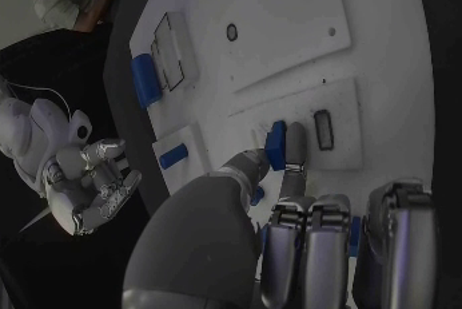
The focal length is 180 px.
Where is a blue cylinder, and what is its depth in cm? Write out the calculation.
Location: (144, 74)
Opposite edges: (139, 54), (152, 104)
Apparent size = √((152 - 139)² + (104 - 54)²) = 52 px
Physical size ≈ 6.0 cm
Depth = focal length × physical size / apparent size = 180 × 6.0 / 52 = 20.8 cm
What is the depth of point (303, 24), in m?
0.093
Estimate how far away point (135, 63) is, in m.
0.196
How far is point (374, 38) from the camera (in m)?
0.080
